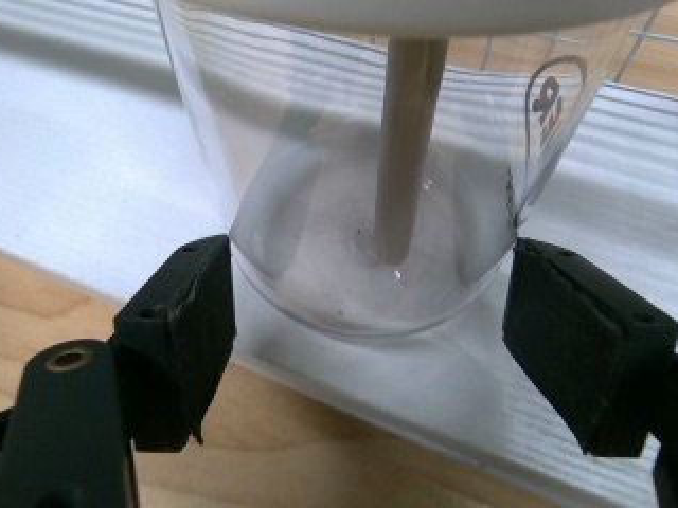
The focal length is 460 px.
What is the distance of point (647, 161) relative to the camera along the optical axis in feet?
0.50

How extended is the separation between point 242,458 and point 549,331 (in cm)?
7.9

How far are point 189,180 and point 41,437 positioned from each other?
109 millimetres

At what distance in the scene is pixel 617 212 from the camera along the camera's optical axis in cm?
13.9

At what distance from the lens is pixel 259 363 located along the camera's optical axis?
11.5 centimetres

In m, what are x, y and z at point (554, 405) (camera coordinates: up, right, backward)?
(-0.027, 0.038, -0.081)

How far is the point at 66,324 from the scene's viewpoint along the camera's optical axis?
137mm

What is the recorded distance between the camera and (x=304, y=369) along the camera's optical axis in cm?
11.2

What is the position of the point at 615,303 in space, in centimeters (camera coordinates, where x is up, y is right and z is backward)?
(-0.8, 4.2, -7.0)

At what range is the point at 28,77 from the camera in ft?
0.60

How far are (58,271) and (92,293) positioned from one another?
12mm

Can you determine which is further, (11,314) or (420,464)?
(11,314)

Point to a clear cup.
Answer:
(365, 180)

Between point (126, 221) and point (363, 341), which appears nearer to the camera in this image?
point (363, 341)

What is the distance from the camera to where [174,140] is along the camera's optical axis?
0.16 meters

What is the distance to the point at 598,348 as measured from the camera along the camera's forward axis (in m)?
0.07

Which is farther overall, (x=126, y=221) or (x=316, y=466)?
(x=126, y=221)

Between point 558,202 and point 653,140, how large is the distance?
1.95 inches
